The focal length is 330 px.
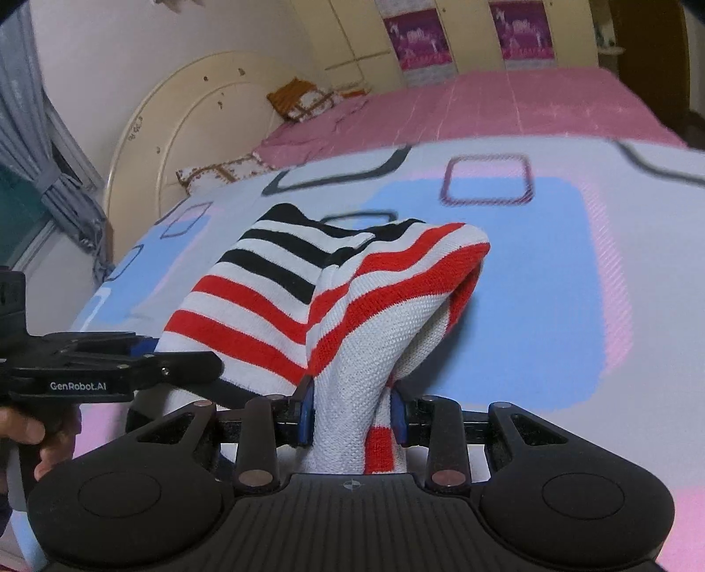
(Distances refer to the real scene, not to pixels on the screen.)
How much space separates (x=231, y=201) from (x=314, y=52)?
2.20 metres

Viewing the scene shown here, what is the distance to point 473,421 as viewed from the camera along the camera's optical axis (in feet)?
0.29

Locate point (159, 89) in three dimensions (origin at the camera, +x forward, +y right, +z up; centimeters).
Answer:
(97.2, -81.5, 89.8)

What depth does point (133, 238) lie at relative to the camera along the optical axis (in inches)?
39.51

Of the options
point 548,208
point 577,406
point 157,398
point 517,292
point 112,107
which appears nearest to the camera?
point 577,406

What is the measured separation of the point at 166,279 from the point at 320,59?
2404 mm

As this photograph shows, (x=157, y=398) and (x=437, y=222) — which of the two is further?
(x=437, y=222)

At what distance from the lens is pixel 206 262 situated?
0.44 m

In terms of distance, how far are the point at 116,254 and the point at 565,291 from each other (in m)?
1.26

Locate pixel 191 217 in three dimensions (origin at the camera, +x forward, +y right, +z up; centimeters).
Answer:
(59.5, -33.0, 17.8)

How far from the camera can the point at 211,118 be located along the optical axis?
124.8 cm

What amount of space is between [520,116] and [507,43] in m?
1.33

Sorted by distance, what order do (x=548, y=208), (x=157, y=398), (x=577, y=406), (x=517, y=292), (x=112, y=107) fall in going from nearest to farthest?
(x=577, y=406)
(x=157, y=398)
(x=517, y=292)
(x=548, y=208)
(x=112, y=107)

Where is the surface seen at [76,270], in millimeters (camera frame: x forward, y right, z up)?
(841, -975, 117)

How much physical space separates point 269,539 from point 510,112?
1296 millimetres

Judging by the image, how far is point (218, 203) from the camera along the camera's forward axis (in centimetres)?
58.1

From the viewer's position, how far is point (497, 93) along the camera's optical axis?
109.7 centimetres

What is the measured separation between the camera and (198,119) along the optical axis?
3.885ft

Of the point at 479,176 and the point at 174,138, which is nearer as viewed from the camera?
the point at 479,176

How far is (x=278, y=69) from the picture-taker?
160.4cm

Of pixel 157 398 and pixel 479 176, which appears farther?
pixel 479 176

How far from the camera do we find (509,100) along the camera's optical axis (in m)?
1.02

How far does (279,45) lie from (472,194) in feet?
6.93
